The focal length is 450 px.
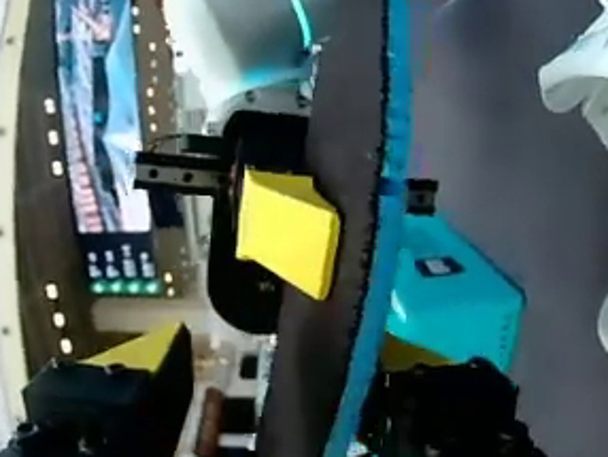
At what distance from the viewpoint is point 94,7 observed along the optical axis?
5.367 meters

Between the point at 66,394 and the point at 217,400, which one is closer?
the point at 66,394

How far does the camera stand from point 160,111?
20.114ft

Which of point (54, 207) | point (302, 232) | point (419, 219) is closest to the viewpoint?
point (302, 232)

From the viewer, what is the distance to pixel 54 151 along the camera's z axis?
19.486 ft

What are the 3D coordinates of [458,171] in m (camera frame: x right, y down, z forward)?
(0.224, -0.078, 0.624)

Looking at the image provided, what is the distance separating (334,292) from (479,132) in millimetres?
515

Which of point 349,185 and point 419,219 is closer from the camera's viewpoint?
point 349,185

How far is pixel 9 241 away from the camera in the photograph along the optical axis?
5.254m

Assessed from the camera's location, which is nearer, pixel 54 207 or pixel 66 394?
pixel 66 394

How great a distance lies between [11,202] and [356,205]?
254.08 inches

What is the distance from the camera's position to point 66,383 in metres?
0.075

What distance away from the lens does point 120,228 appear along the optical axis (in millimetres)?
6652

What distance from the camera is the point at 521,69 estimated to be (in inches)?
16.02

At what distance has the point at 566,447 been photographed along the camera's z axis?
13.75 inches

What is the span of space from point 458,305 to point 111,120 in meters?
6.504

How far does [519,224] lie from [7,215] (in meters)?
6.381

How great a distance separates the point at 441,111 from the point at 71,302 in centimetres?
733.9

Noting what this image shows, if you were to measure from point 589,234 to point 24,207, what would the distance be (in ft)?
22.480

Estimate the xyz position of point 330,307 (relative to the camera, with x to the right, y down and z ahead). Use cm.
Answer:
(0.6, 1.7, 9.6)

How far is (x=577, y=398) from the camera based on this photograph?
34.4cm

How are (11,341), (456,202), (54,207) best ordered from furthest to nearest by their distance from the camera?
(54,207)
(11,341)
(456,202)

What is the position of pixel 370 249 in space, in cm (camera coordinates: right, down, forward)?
(1.1, 0.4, 7.6)
